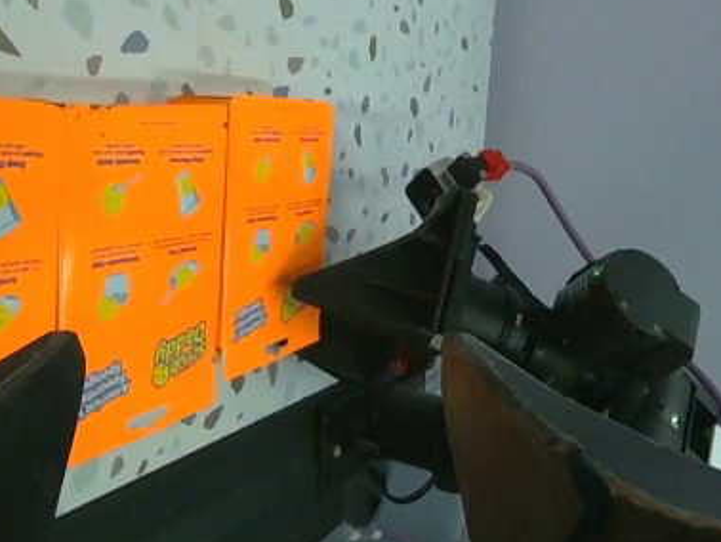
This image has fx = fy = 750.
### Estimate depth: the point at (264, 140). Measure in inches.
15.4 inches

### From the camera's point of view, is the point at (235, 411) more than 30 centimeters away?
Yes

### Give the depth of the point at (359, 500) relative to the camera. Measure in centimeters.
65.6 centimeters

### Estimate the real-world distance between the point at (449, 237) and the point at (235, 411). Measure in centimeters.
17.8 centimeters

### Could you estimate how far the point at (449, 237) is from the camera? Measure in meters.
0.440 meters

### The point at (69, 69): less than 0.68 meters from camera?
Yes

